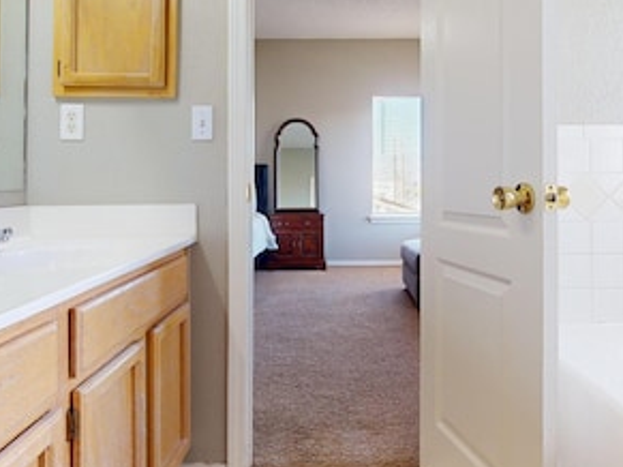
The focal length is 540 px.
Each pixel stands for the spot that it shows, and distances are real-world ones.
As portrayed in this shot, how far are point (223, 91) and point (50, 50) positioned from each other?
0.58 m

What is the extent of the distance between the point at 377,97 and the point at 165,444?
5.19 meters

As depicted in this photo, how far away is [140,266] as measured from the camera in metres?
1.30

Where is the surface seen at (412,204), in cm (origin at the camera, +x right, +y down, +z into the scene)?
(118, -36, 624)

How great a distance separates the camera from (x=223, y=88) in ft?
5.70

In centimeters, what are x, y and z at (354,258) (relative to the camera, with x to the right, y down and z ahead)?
(50, 26, 625)

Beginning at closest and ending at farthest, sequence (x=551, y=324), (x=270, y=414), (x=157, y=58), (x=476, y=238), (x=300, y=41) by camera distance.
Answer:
(x=551, y=324), (x=476, y=238), (x=157, y=58), (x=270, y=414), (x=300, y=41)

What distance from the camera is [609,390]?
3.75 ft

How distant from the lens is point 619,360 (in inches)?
53.8

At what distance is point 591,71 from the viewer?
1.63 m

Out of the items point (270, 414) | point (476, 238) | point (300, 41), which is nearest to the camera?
point (476, 238)

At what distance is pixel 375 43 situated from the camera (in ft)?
19.9

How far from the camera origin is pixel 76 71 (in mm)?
1728

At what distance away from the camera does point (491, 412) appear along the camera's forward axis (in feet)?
4.45

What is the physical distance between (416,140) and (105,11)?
4.82m

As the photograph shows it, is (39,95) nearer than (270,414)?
Yes

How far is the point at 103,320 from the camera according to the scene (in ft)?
3.70

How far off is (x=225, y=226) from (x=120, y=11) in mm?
770

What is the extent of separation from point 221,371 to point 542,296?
109 cm

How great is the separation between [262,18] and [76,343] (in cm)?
488

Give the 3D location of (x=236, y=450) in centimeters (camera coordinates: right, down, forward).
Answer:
(-24, 69, 183)

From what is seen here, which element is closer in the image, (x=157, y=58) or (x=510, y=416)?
(x=510, y=416)

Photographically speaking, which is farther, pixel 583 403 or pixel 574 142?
pixel 574 142
